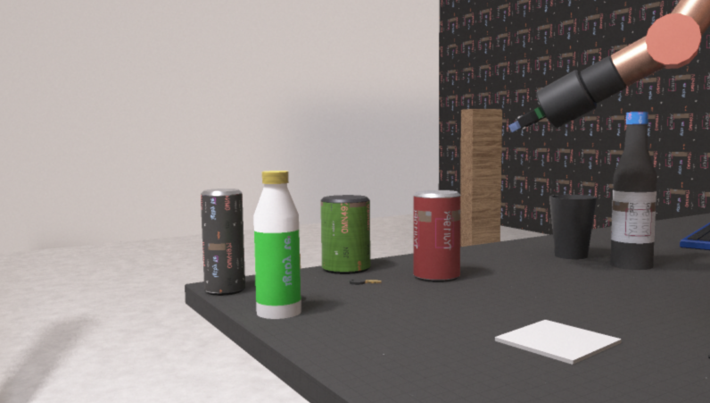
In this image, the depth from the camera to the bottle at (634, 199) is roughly 92 centimetres.
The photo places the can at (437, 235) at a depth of 86 centimetres.
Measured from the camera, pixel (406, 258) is 103 centimetres away.
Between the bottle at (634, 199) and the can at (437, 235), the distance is 31 centimetres.
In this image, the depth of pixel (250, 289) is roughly 84 centimetres.
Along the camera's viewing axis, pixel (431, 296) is 80 centimetres out.
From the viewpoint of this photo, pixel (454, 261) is 87 centimetres away.
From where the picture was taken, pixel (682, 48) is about 76 centimetres away.
